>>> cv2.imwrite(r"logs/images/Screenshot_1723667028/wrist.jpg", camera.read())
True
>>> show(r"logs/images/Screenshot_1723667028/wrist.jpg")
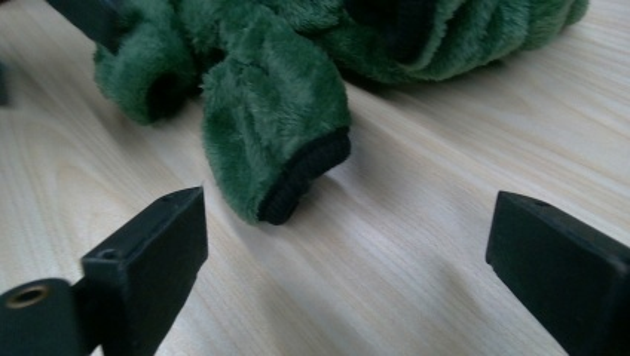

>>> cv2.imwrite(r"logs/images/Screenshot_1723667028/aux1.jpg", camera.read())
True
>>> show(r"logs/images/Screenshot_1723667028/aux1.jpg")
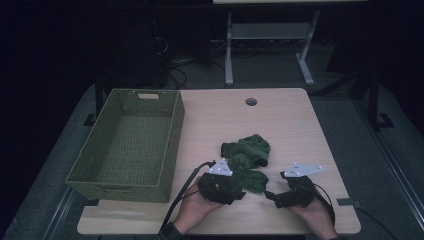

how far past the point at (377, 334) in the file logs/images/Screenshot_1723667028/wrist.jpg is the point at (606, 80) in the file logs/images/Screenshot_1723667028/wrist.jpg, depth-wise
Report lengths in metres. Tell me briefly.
Estimated 0.045 m.
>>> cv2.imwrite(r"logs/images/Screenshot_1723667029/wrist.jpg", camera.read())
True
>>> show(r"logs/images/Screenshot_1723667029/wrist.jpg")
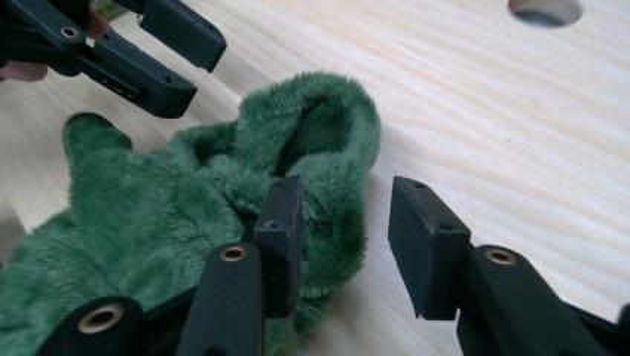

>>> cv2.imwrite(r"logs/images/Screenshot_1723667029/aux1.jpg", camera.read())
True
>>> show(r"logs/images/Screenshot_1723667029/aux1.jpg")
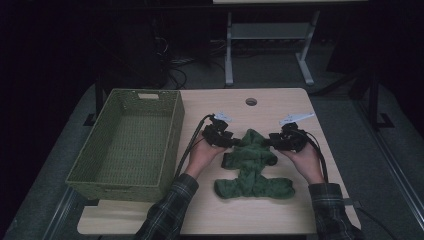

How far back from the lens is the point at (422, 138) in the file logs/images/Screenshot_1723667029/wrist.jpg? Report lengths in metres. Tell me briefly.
Roughly 0.194 m from the viewpoint.
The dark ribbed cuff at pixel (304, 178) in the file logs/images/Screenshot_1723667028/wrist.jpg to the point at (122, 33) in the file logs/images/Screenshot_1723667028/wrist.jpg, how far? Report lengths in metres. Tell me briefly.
Estimated: 0.094 m.
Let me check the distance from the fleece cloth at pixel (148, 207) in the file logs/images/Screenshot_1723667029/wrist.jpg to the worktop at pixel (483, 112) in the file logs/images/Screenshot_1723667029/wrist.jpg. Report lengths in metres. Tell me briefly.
Straight line: 0.193 m.
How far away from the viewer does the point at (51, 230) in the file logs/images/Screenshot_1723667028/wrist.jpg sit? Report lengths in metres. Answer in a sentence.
Its depth is about 0.138 m.
